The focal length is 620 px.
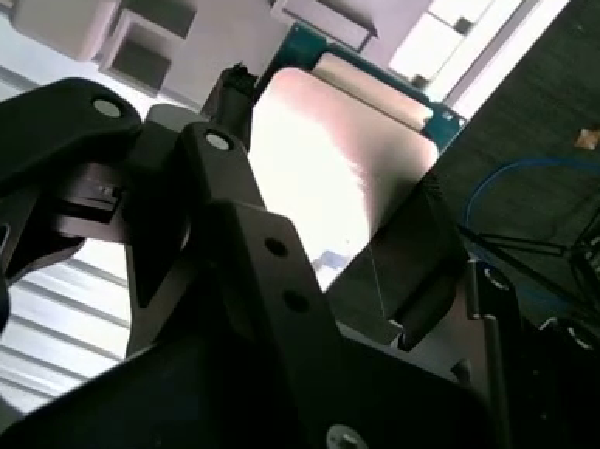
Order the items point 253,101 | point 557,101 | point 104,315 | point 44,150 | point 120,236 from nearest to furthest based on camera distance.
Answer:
point 44,150, point 120,236, point 253,101, point 104,315, point 557,101

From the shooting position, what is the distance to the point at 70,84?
0.108 m

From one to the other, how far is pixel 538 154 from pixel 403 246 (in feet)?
4.289

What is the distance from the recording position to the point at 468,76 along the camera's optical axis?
359 mm

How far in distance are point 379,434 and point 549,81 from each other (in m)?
1.313

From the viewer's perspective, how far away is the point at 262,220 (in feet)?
0.306

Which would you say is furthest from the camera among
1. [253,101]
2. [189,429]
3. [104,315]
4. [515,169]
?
[515,169]

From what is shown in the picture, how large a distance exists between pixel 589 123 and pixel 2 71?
4.061ft

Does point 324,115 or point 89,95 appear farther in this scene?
point 324,115

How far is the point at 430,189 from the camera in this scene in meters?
0.149

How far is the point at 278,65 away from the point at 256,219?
59 millimetres

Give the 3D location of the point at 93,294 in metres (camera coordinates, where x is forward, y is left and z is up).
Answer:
(0.460, 0.156, -0.053)

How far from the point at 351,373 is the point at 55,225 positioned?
59 mm

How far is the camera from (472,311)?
111 millimetres

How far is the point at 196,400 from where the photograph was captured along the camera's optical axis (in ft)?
0.232

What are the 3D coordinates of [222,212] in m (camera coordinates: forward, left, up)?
(0.092, 0.012, 0.002)

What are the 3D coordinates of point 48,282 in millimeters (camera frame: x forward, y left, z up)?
(452, 188, -44)

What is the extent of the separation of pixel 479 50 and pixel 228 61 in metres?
0.143

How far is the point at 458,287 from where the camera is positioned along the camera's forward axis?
0.406 ft

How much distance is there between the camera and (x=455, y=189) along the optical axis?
1.400 m

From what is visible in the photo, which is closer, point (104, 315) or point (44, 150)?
point (44, 150)

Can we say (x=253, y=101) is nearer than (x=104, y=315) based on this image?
Yes

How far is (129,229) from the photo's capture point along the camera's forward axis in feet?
0.362
